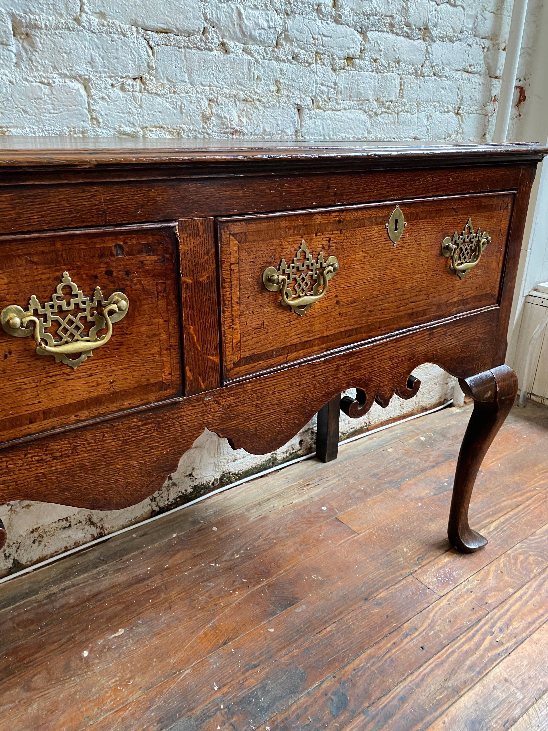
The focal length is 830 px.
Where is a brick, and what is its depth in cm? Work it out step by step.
Position in the image: (87, 54)
Edge pixels: (27, 48), (147, 58)
Apparent size = √((147 - 27)² + (58 - 48)²) = 120 px
Actual size ≈ 21.5 cm
Depth = focal length · actual size / apparent size = 830 · 21.5 / 120 = 148.7 cm
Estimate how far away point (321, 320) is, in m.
1.216
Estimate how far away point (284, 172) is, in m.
1.101
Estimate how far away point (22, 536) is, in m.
1.630
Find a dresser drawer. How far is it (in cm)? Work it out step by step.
Position in the image: (355, 273)
Edge pixels: (221, 308), (506, 234)
Apparent size = √((506 - 221)² + (308 - 234)²) = 294 px
Actual size ≈ 43.6 cm
Depth = focal length · actual size / apparent size = 830 · 43.6 / 294 = 123.1 cm
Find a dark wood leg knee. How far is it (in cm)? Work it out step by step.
Position in the image: (476, 446)
Edge pixels: (457, 550), (497, 367)
Apparent size = √((497 - 457)² + (550 - 367)²) = 187 px
Actual size ≈ 35.4 cm
Depth = focal length · actual size / apparent size = 830 · 35.4 / 187 = 157.1 cm
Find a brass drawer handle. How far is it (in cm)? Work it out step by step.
Position in the image: (301, 279)
Edge pixels: (269, 291), (337, 262)
Apparent size = √((337 - 269)² + (291 - 262)²) = 74 px
Actual size ≈ 10.4 cm
Depth = focal length · actual size / apparent size = 830 · 10.4 / 74 = 116.6 cm
